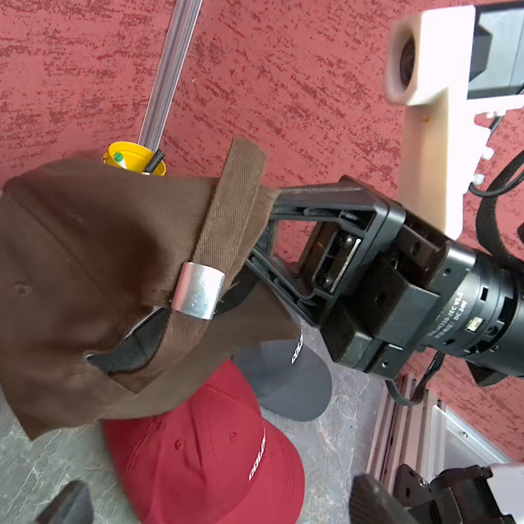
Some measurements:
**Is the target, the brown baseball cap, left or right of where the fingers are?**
left

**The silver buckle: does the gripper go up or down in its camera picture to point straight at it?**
up

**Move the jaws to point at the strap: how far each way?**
right by 0.007 meters / up by 0.053 meters

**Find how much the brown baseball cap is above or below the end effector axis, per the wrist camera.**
up by 0.016 meters

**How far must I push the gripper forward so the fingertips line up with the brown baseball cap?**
around 0.087 meters

